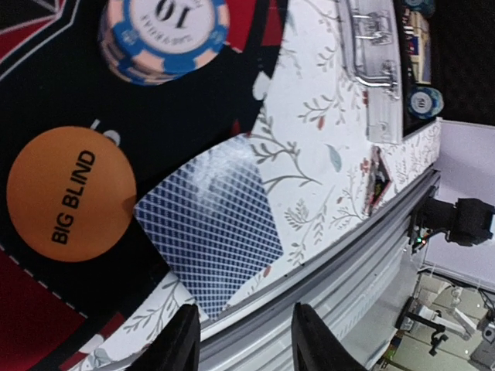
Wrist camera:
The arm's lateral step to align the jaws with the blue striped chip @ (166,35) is 2.3 centimetres to the left.
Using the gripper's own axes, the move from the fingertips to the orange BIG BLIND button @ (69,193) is 6.1 centimetres to the left, 5.0 centimetres up and 0.5 centimetres forward.
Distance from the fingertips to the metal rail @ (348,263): 19.1 centimetres.
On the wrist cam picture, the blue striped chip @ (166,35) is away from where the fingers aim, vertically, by 9.7 centimetres up.
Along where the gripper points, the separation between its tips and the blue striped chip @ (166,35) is 1.6 centimetres.
